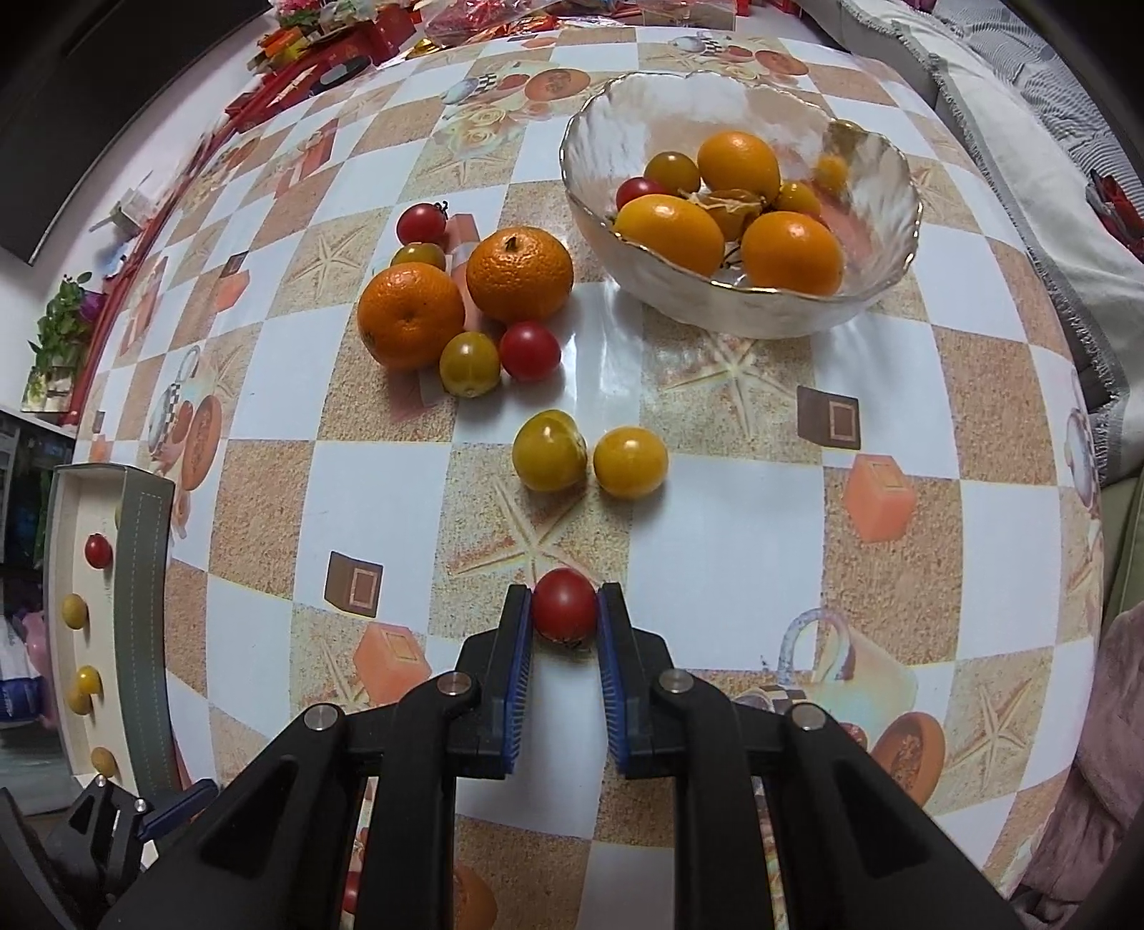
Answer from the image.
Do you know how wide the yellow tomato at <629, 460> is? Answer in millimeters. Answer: 21
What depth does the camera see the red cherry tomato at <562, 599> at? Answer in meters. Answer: 0.113
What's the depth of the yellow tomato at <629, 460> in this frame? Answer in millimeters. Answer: 118
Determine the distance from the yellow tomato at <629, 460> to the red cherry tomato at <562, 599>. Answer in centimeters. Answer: 4.1
